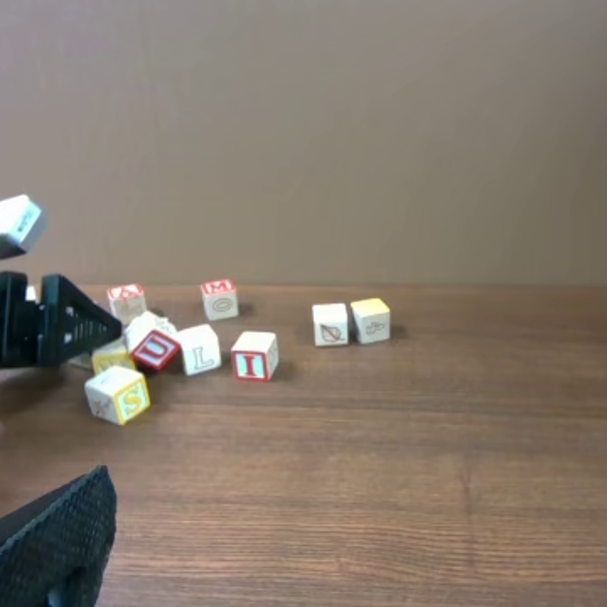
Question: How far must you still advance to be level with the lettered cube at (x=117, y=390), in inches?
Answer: about 10.1 in

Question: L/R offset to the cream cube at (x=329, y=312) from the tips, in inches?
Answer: 1.9 in left

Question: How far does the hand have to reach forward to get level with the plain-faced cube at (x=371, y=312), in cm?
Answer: about 38.4 cm

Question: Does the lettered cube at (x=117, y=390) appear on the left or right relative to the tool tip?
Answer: left

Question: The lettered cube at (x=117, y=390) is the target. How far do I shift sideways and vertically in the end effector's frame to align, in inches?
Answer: 7.5 in left / 5.9 in down

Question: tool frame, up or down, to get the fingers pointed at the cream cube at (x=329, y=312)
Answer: down

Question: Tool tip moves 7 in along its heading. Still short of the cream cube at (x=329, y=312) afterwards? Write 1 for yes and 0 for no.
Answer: 1

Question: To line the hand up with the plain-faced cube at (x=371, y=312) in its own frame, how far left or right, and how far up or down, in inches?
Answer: 0.4 in left / 5.8 in down

